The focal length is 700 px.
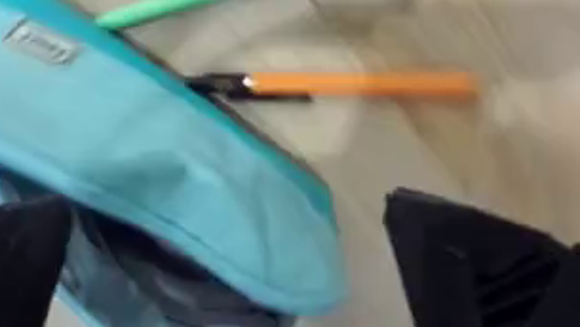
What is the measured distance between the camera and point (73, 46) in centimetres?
32.1

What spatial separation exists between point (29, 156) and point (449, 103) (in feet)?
0.676

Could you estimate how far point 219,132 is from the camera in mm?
331

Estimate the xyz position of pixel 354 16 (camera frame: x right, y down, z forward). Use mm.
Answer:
(32, -74, 353)

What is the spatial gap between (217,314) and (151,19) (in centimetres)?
15.4

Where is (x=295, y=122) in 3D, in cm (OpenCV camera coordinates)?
(0.2, -2.1, 36.5)

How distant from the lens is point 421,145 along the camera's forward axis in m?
0.365

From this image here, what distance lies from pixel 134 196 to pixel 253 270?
0.208 feet

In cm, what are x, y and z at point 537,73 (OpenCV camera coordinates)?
(12.0, -4.5, 35.6)

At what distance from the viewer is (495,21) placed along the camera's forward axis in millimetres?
351

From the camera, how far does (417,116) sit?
36.2cm

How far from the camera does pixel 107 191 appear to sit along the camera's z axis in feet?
0.930

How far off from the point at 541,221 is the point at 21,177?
0.841 feet

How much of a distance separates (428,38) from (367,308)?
14.7cm

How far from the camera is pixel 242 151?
0.332 meters

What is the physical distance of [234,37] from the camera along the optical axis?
1.171 ft

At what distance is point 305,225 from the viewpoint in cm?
33.2

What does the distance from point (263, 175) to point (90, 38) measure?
0.106 meters
